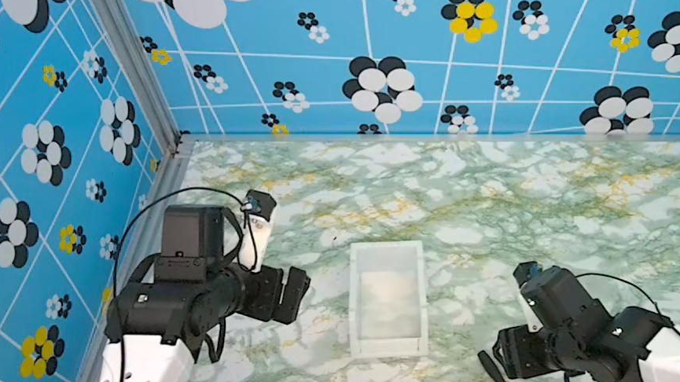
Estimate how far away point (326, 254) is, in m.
1.051
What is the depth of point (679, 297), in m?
0.987
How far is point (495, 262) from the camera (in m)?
1.035
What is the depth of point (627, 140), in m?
1.244
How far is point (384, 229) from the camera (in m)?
1.080
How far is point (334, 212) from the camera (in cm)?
110.9
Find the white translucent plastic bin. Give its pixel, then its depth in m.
(389, 302), 0.982 m
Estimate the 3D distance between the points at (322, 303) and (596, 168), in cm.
60.7
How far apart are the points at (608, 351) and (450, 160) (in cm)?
65.0
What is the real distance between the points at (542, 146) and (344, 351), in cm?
59.3
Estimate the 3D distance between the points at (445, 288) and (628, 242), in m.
0.350
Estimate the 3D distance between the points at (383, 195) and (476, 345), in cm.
35.2
